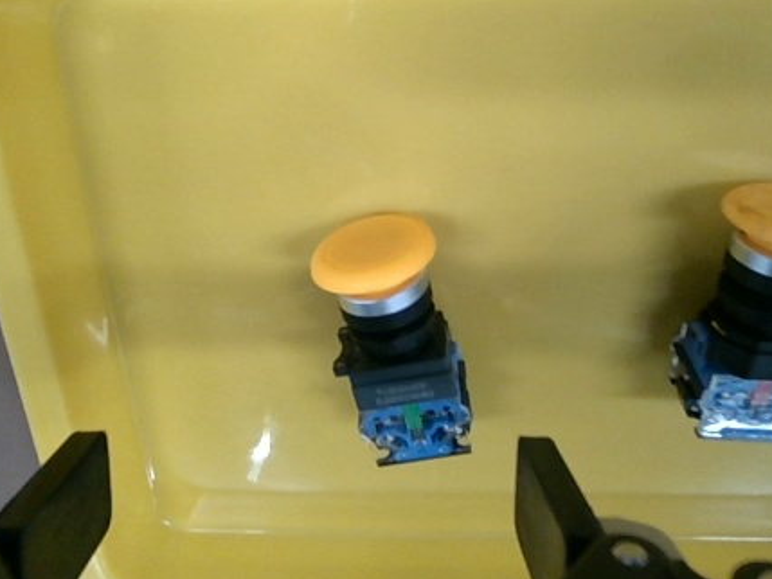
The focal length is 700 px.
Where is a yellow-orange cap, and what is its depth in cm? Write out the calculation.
Pixel: (375, 256)
Opposite edges: (314, 277), (434, 237)
Span in the image = √((434 − 314)² + (277 − 237)²) = 126 px
Real span ≈ 3.8 cm
Depth = focal length × real span ÷ span in the image = 700 × 3.8 ÷ 126 = 21.1 cm
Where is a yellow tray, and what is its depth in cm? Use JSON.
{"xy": [538, 63], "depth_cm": 21.0}
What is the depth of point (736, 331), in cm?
21.1
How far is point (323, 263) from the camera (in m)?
0.211
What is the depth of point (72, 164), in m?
0.227
